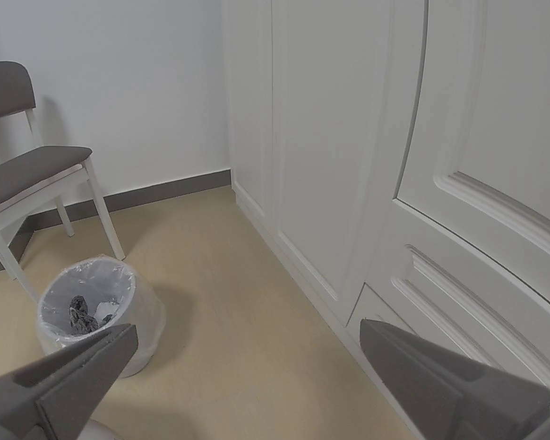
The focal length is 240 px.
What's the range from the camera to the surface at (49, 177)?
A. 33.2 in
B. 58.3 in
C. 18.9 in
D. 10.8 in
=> C. 18.9 in
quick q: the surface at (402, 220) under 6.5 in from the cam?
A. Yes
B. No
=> B. No
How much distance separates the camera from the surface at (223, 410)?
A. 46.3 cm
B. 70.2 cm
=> A. 46.3 cm
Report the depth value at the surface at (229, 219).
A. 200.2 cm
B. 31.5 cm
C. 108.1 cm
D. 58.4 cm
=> C. 108.1 cm
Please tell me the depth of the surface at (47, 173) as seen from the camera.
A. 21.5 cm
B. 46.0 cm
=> B. 46.0 cm
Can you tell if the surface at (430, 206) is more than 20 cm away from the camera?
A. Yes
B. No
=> A. Yes
